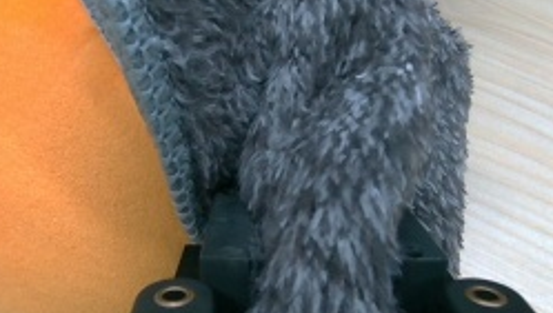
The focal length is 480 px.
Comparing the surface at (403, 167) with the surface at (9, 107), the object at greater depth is the surface at (9, 107).
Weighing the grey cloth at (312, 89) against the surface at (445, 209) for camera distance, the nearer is the grey cloth at (312, 89).
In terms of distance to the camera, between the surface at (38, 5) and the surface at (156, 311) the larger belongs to the surface at (38, 5).
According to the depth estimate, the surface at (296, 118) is 0.089 metres from the camera.
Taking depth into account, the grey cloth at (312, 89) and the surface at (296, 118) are 0.006 metres apart.
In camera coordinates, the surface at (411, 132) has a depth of 0.084 metres.
